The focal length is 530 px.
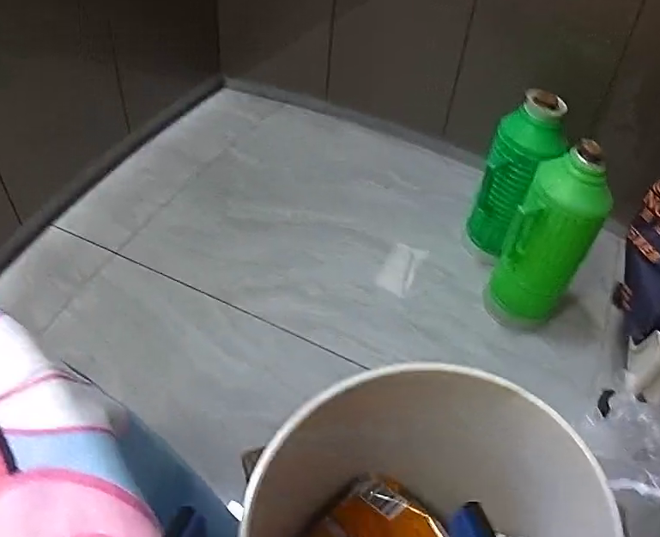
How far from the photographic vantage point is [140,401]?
76.5 cm

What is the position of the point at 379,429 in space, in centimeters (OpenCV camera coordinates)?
(3.1, 9.8, 31.2)

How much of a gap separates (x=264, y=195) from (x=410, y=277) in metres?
0.355

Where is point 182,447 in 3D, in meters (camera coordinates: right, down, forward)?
(-0.219, 0.255, 0.719)

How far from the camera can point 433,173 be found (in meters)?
1.185

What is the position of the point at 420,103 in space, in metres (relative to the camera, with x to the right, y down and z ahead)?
(0.205, -0.390, 1.175)

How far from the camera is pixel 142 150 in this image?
1205 mm

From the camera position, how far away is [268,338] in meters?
0.857

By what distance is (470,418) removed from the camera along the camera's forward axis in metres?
0.301

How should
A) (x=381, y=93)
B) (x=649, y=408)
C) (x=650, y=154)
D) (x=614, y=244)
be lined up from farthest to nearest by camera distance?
(x=381, y=93) > (x=614, y=244) > (x=650, y=154) > (x=649, y=408)

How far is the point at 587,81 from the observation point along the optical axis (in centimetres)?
93.2

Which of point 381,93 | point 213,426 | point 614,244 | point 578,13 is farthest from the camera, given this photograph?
point 381,93

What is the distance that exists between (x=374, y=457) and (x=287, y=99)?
1.170m

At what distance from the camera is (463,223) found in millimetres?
1080

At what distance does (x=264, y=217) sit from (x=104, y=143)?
1.370ft

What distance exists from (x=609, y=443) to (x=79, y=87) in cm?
113.1

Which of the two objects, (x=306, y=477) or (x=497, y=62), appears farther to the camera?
(x=497, y=62)

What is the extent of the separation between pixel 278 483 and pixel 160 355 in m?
0.622

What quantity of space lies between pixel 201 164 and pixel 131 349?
504mm

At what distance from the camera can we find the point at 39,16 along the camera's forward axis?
0.776 meters

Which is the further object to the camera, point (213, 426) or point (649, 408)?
point (213, 426)

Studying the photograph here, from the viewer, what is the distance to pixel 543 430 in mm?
270
